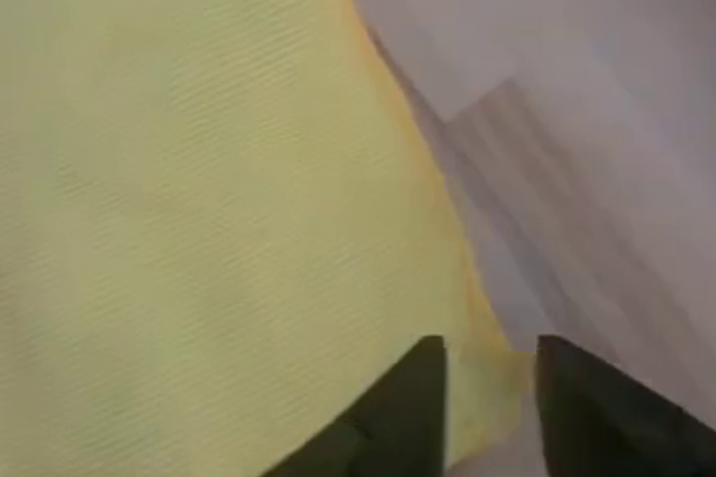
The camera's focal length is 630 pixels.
the yellow towel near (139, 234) offset from fingertips: Left by 3 inches, then up by 0 inches, then forward by 2 inches
